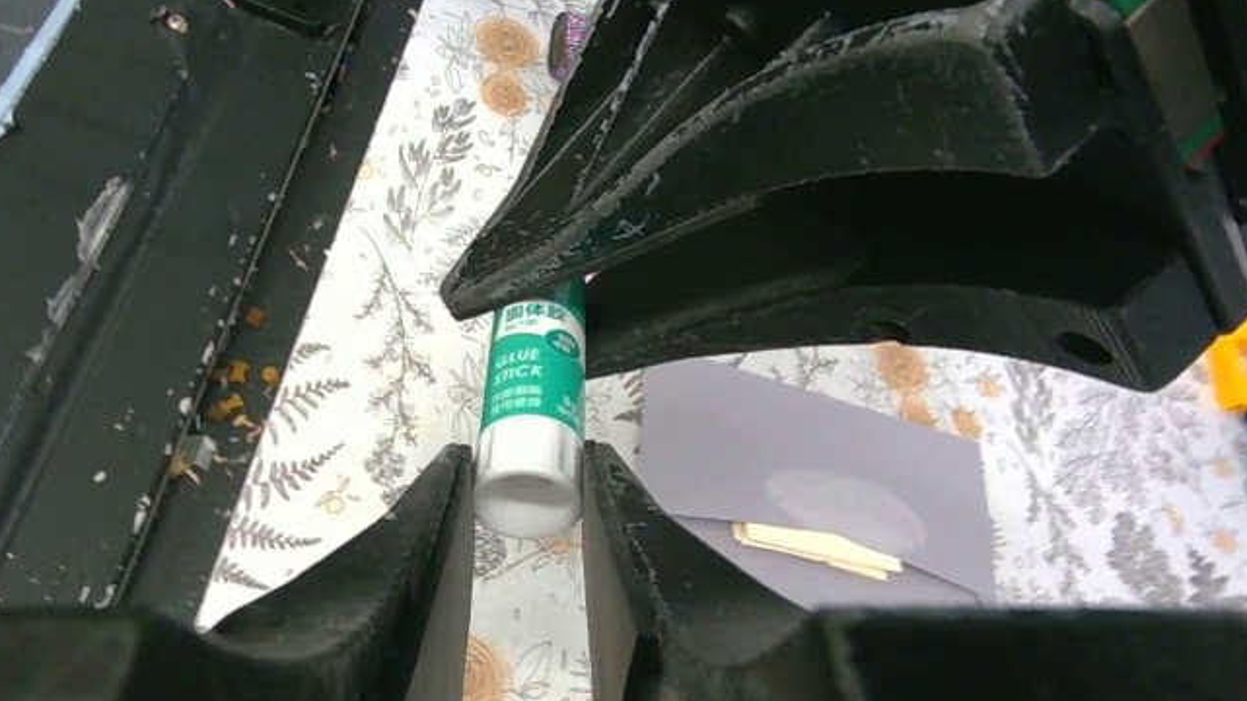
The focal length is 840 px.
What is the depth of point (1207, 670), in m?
0.031
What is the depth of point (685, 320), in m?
0.164
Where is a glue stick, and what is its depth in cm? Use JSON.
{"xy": [526, 497], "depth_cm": 14.1}
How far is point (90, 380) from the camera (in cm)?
34.6
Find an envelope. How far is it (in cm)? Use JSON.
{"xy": [773, 456], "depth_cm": 44.8}
